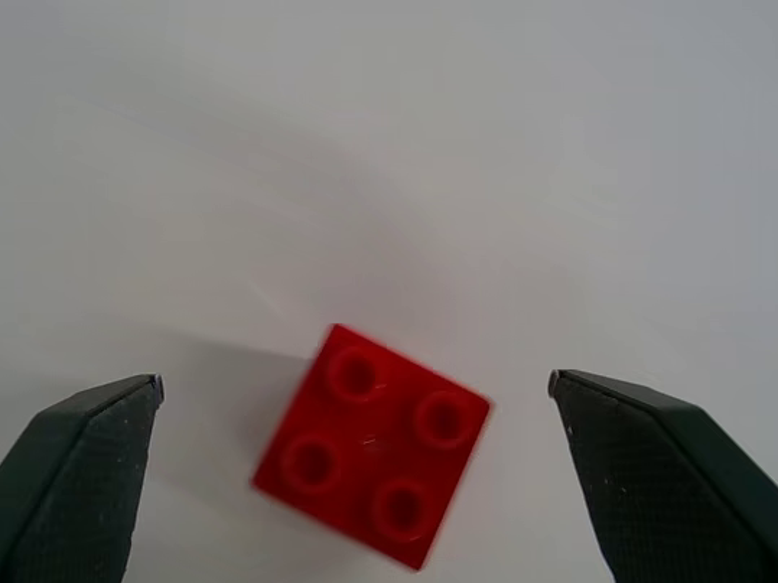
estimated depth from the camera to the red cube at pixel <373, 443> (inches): 4
